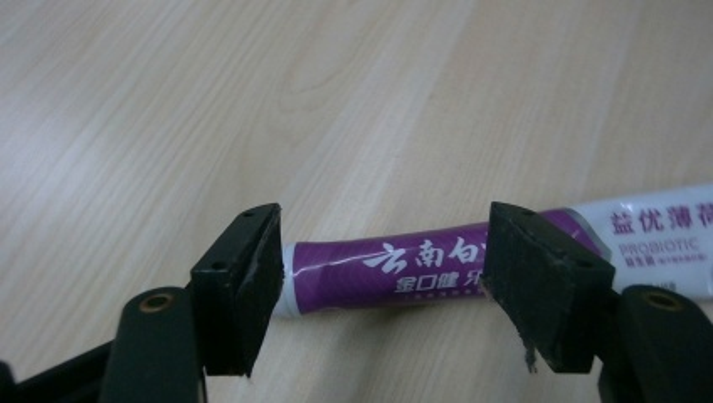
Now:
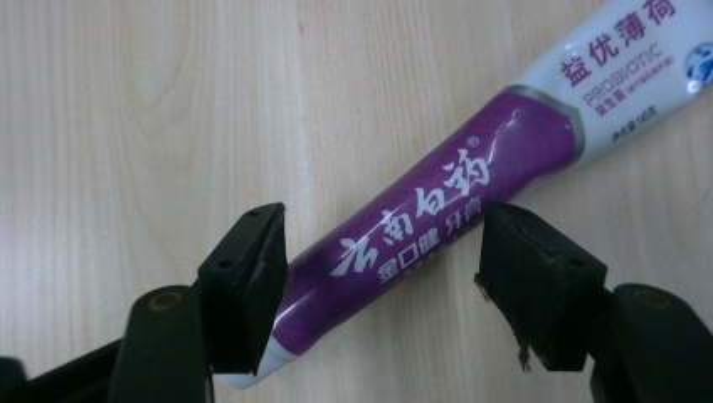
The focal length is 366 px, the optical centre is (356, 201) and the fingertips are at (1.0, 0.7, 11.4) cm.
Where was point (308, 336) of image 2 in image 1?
[320, 300]
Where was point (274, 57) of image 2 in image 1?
[401, 106]
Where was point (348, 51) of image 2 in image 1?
[456, 129]
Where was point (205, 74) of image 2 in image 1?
[346, 91]
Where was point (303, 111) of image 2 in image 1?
[400, 151]
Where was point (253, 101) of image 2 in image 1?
[368, 125]
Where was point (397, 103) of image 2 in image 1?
[473, 182]
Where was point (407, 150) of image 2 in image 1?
[462, 218]
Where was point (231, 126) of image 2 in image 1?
[342, 134]
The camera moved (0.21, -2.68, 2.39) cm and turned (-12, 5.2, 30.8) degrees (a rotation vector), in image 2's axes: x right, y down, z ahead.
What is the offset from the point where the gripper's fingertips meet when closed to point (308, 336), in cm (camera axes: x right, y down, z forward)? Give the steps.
Same point in image 1: (320, 300)
Lens distortion: small
Without the rotation = (320, 300) rotated by (12, -5.2, -30.8) degrees = (324, 238)
Shift in y = 238 − 336 = -98 px
Pixels from centre = 238 − 201 = 37 px
Depth = (focal length × move down − pixels from centre × move ahead) / shift = (366 × (-2.68) − 37 × 2.39) / (-98) = (-980.88 − 88.43) / (-98) = -1069.31 / (-98) = 10.9 cm
Right of the camera = (x − centre x) × depth / focal length = (308 − 356) × 10.9 / 366 = -1.4 cm
Down from the camera = (y − centre y) × depth / focal length = (336 − 201) × 10.9 / 366 = 4.0 cm
Offset = (right, down, depth) − fingertips = (-1.4, 4.0, 10.9) − (1.0, 0.7, 11.4) = (-2.4, 3.3, -0.5) cm
If I closed now, would that point be between the fingertips? no
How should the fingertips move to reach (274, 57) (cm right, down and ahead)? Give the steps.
Same point in image 1: (401, 106)
Lens distortion: small
Without the rotation = (401, 106) rotated by (12, -5.2, -30.8) degrees = (291, 20)
Shift in y = 20 − 57 = -37 px
Pixels from centre = 20 − 201 = -181 px
Depth = (focal length × move down − pixels from centre × move ahead) / shift = (366 × (-2.68) − (-181) × 2.39) / (-37) = (-980.88 − (-432.59)) / (-37) = -548.29 / (-37) = 14.8 cm
Right of the camera = (x − centre x) × depth / focal length = (274 − 356) × 14.8 / 366 = -3.3 cm
Down from the camera = (y − centre y) × depth / focal length = (57 − 201) × 14.8 / 366 = -5.8 cm
Offset = (right, down, depth) − fingertips = (-3.3, -5.8, 14.8) − (1.0, 0.7, 11.4) = (-4.3, -6.5, 3.4) cm
If I closed now, would that point be between the fingertips? no
